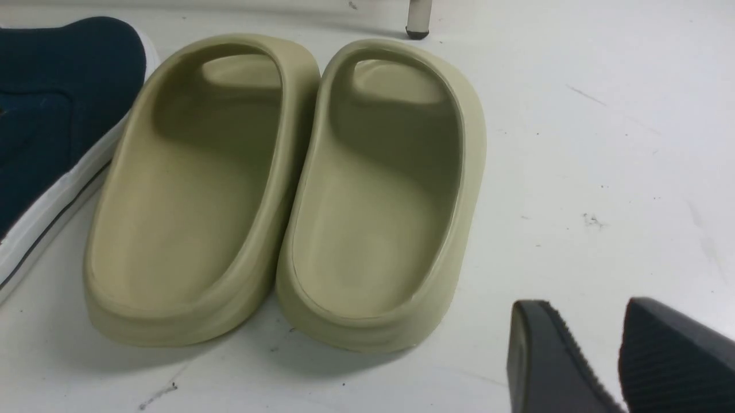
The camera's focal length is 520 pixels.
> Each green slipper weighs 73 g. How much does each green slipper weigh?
73 g
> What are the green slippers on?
The green slippers are on a white, scuffed surface.
> Quick check: how far is the surface at (454, 144) from the navy shoe seen at (52, 115), in inches?
8.8in.
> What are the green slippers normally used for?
They are worn on the feet, usually for walking around casually.
> Hey, which is nearer the camera, the surface at (238, 85) or the surface at (139, 264)?
The surface at (139, 264).
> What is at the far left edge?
A navy shoe with a white sole
> Guess how far the navy shoe seen at (52, 115) is from the lens. Report lengths in inches.
11.4in.
